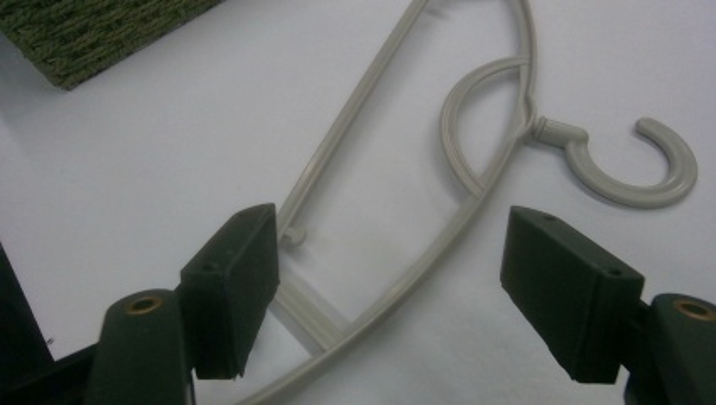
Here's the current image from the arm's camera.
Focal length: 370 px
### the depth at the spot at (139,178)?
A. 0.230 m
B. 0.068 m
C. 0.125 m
A

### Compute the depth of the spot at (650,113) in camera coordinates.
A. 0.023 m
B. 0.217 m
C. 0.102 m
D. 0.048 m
B

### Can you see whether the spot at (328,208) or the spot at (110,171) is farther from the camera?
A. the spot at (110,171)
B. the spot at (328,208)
A

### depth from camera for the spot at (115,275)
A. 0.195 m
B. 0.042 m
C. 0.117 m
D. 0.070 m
A

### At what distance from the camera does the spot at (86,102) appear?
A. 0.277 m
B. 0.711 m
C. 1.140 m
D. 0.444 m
A

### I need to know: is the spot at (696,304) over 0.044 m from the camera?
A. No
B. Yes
B

